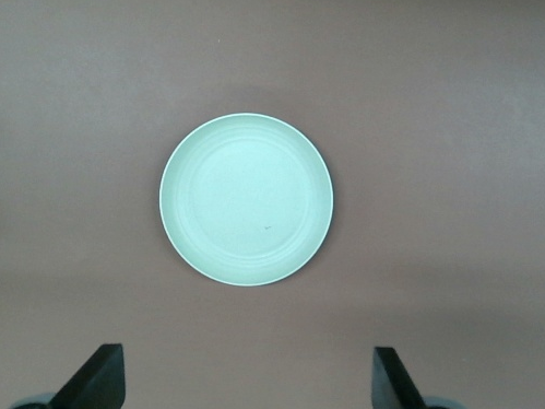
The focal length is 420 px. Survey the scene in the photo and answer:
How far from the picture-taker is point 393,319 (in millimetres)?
591

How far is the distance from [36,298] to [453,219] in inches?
23.40

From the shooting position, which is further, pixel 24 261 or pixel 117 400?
pixel 24 261

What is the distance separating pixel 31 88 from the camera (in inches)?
22.46

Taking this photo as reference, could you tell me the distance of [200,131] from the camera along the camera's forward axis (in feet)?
1.79

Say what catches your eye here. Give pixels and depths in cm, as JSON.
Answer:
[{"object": "green plate", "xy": [245, 198], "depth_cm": 57.1}]

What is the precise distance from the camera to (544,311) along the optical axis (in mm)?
584

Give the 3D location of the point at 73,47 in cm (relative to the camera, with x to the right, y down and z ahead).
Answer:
(-26.5, -20.9, 56.3)

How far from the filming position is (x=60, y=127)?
1.888ft

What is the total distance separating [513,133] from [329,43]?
277 millimetres

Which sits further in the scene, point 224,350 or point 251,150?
point 224,350

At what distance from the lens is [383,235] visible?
57.9 cm

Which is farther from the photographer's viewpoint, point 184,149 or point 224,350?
point 224,350

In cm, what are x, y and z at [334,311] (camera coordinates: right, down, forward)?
(8.7, 14.9, 59.1)

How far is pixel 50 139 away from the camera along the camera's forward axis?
0.58 metres

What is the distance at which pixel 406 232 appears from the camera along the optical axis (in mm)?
578

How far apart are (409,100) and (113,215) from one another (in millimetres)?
432

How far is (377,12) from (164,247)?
42.6cm
